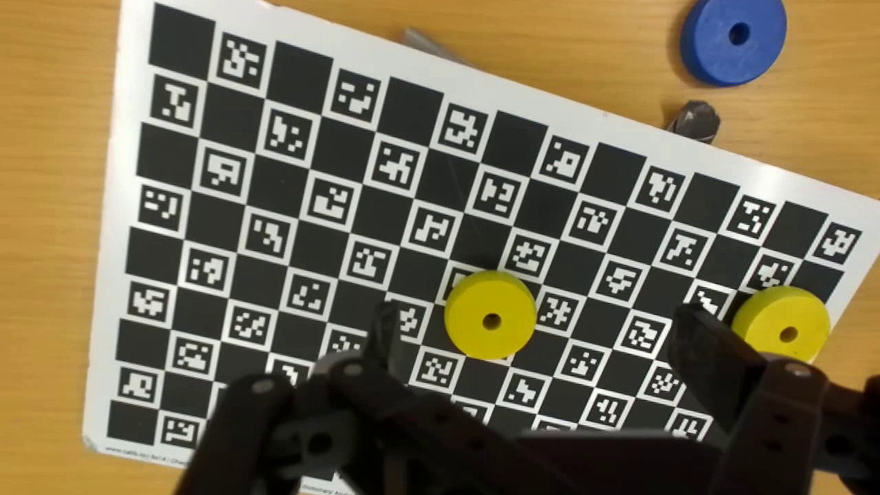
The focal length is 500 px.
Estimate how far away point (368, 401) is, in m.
0.103
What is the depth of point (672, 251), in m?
0.205
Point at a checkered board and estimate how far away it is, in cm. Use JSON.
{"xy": [340, 172], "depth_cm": 18.9}
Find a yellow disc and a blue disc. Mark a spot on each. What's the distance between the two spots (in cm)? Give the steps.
Yellow disc: at (490, 315), depth ~ 20.9 cm
Blue disc: at (734, 28), depth ~ 19.5 cm
Gap across the image ~ 14.6 cm
Depth gap = 20.9 - 19.5 = 1.4 cm
Total distance = sqrt(gap across the image**2 + depth gap**2) = sqrt(14.6**2 + 1.4**2) = 14.7 cm
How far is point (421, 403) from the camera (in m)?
0.095
